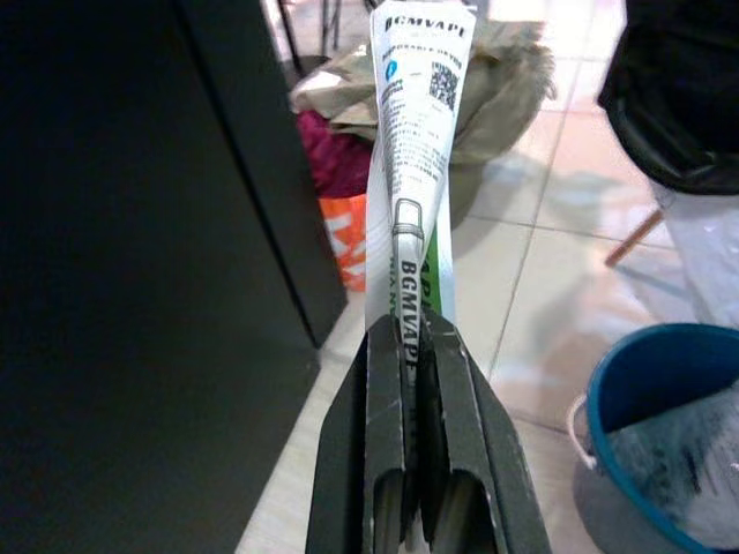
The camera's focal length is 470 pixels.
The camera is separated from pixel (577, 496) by 762 millimeters.
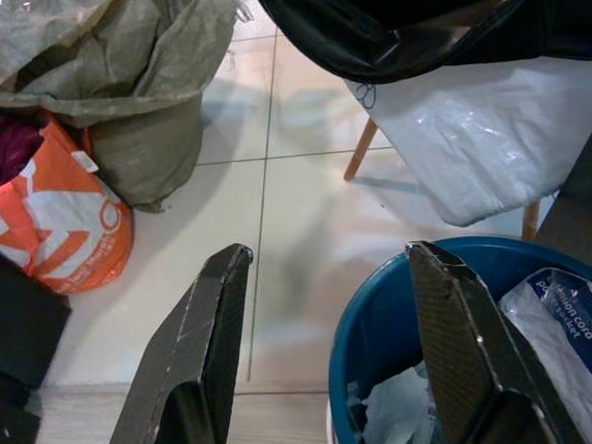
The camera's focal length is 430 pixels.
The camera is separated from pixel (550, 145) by 496 millimeters.
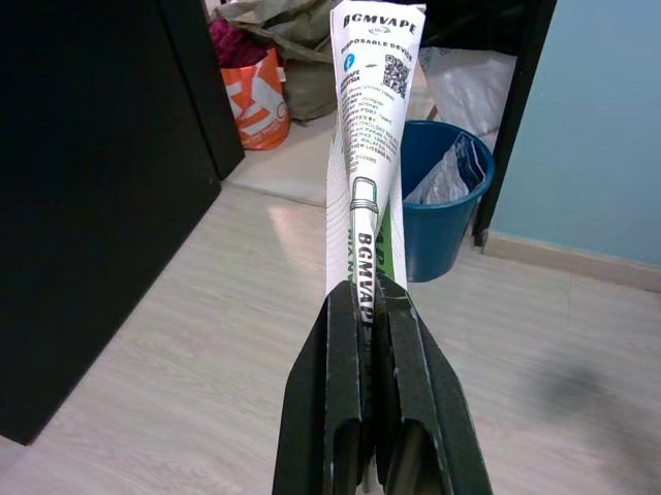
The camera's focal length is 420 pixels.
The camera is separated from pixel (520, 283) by 1028 millimeters.
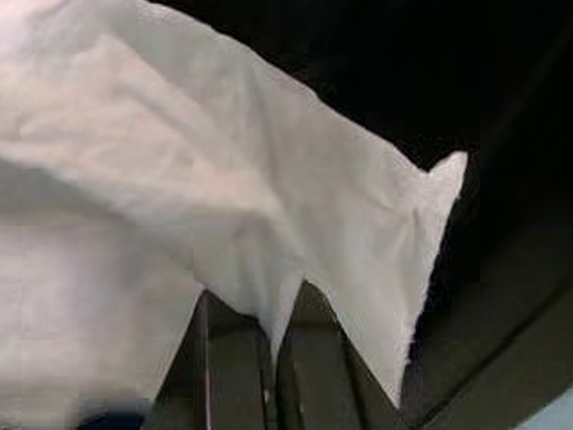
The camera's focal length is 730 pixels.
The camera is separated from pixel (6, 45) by 110 millimeters.
